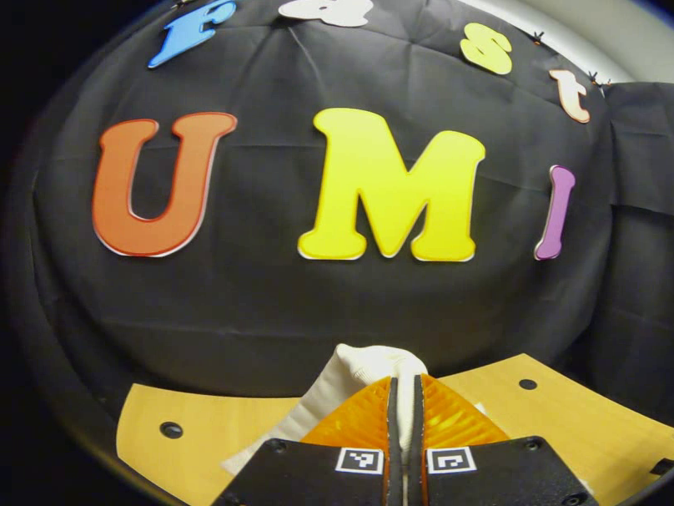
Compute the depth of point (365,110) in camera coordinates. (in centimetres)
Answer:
41.2
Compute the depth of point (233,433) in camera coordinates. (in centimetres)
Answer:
34.3
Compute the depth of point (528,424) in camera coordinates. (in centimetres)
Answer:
31.4
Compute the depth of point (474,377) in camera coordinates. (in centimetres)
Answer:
52.1
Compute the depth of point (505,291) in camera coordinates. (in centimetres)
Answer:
51.9
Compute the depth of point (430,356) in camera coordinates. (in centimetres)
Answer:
53.0
